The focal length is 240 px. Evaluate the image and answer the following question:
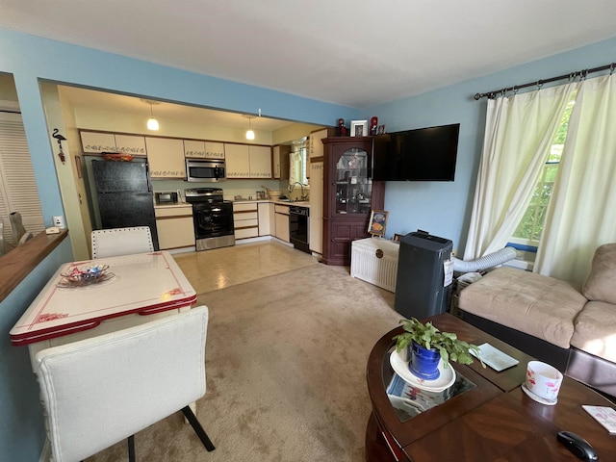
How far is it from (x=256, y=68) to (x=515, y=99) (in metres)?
2.46

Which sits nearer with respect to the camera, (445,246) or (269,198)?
(445,246)

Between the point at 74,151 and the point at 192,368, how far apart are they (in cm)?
377

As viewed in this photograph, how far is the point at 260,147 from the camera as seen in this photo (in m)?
5.48

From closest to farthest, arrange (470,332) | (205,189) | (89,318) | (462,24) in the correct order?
(89,318), (470,332), (462,24), (205,189)

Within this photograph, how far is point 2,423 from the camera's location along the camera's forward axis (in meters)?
0.91

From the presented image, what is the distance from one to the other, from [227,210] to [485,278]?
430 centimetres

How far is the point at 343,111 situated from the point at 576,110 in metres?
2.51

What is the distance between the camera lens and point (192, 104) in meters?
2.52

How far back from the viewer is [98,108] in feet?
12.5

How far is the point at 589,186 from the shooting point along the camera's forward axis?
6.49ft

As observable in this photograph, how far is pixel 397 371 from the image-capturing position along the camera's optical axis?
3.57ft

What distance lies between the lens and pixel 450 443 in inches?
31.6

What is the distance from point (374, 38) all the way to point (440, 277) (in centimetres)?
204

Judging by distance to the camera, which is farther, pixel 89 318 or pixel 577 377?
pixel 577 377

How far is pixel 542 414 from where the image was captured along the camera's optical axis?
0.91 m

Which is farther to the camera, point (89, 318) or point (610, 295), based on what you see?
point (610, 295)

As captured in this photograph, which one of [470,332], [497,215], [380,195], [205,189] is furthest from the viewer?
[205,189]

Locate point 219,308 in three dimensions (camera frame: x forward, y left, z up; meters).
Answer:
(2.64, 0.95, -0.84)

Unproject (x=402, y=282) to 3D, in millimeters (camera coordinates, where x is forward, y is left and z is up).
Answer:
(2463, -955, -519)

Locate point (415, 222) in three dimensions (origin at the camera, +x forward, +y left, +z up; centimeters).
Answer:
(333, -146, 11)

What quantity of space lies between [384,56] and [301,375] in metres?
2.69

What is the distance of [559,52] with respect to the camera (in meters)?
2.06
